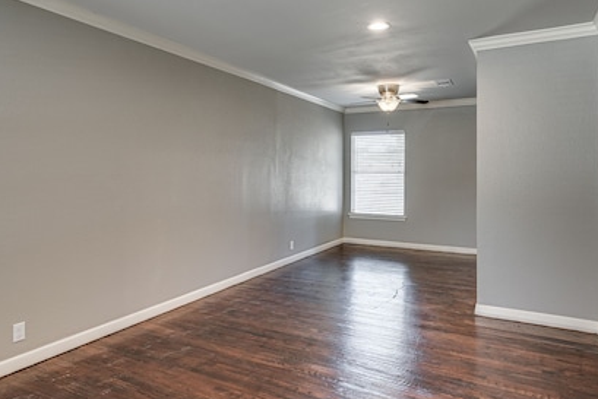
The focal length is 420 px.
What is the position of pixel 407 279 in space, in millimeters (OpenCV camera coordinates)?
(1359, 990, 5344)

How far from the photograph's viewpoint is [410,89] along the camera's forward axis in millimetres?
5918

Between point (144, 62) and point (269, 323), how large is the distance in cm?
261

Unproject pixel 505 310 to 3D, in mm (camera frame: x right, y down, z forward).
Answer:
(1873, 994, 3888)

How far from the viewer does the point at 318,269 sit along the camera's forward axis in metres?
5.85

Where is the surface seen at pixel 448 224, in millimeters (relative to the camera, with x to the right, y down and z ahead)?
(2484, 389, 7016)

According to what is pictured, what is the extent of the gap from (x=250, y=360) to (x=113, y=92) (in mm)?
2392

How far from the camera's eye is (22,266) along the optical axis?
2.89 m

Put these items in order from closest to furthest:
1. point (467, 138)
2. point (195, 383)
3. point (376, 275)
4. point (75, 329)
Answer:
point (195, 383) < point (75, 329) < point (376, 275) < point (467, 138)

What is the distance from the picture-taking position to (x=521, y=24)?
3266 millimetres

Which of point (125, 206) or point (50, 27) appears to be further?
point (125, 206)

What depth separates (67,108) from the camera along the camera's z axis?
3.10 m

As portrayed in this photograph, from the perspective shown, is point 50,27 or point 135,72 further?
point 135,72

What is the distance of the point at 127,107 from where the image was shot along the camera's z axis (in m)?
3.55

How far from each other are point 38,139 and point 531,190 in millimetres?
3944

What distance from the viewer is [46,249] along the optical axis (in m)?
3.03

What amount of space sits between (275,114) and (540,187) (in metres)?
3.33

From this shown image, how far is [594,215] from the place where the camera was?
3430 millimetres

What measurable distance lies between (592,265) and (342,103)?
459 centimetres

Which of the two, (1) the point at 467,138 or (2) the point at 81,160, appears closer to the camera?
(2) the point at 81,160

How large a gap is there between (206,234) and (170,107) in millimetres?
1411

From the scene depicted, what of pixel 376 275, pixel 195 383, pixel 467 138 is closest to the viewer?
pixel 195 383

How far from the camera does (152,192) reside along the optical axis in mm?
3845
